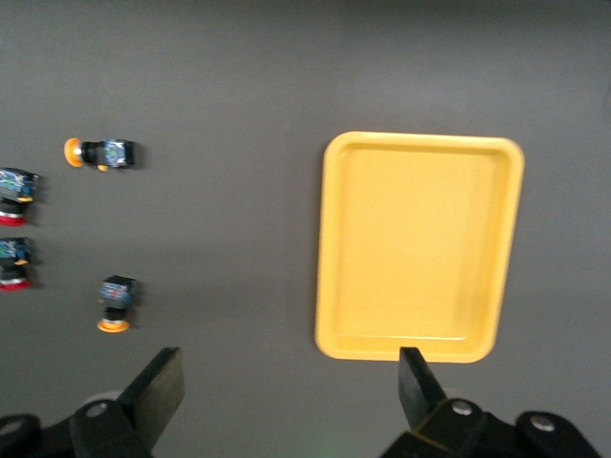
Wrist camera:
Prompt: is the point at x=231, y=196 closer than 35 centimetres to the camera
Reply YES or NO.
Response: NO

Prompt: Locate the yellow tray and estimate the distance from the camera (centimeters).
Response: x=419, y=249, 54 centimetres

